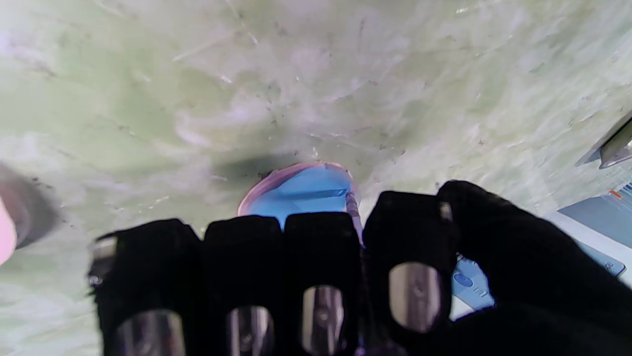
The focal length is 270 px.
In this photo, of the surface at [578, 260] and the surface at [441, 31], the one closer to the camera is the surface at [578, 260].
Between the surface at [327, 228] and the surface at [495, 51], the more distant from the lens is the surface at [495, 51].
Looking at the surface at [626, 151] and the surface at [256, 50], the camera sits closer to the surface at [256, 50].
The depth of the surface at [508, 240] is 87 mm.
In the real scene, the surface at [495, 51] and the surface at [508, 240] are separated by 127 mm, point to point.
